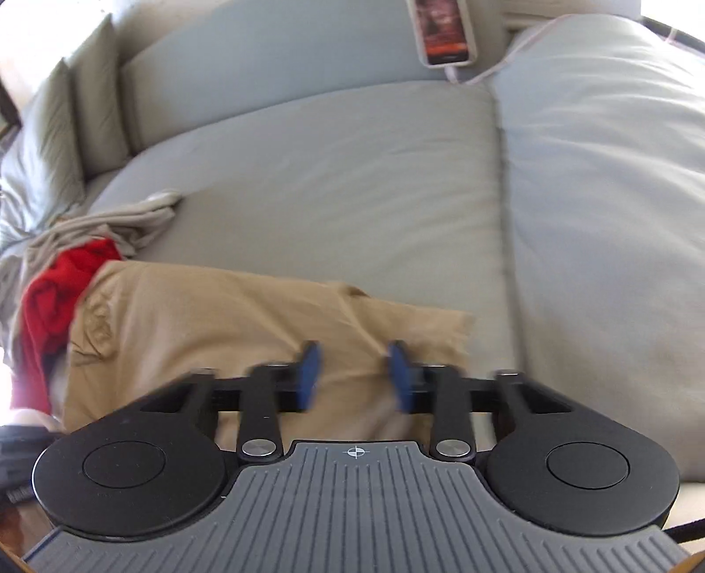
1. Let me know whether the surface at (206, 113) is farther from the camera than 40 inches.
nope
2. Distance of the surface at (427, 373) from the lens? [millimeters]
around 95 millimeters
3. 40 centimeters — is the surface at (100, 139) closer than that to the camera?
nope
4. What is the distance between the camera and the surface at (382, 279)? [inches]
around 8.9 inches
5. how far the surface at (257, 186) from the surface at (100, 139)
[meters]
around 0.681 meters
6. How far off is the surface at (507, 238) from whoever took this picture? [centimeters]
around 22.5 centimeters
